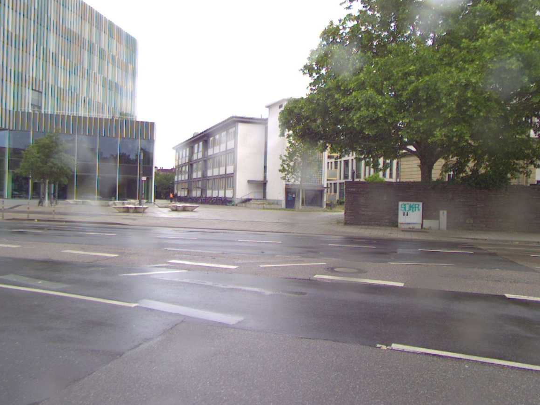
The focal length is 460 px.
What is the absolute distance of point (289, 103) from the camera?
27435 millimetres

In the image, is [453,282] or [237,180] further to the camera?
[237,180]

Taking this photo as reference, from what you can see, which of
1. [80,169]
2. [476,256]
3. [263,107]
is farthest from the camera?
[263,107]

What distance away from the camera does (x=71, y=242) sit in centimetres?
1060

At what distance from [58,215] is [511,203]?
2332cm

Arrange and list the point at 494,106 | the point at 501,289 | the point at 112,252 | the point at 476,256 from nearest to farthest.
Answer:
1. the point at 501,289
2. the point at 112,252
3. the point at 476,256
4. the point at 494,106

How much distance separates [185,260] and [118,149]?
2022 inches

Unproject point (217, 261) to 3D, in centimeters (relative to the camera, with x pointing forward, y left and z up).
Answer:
(859, 100, -106)

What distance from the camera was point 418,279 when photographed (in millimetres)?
7764

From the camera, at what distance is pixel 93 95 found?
6796cm

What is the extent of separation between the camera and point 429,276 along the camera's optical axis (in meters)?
7.89

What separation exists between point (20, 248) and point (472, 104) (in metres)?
17.2

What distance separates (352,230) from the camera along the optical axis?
20435 millimetres

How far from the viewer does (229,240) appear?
480 inches

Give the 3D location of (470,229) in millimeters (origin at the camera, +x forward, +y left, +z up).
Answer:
(22268, -9377, -1190)

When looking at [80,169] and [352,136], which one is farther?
[80,169]

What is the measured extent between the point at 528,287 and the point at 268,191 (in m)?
51.7

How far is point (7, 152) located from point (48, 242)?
48487mm

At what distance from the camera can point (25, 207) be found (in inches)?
944

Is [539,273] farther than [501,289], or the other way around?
[539,273]

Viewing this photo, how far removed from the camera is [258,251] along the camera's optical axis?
33.2 feet

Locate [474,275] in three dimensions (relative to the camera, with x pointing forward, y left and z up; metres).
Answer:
(8.22, -3.53, -1.22)

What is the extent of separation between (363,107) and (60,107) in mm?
52796
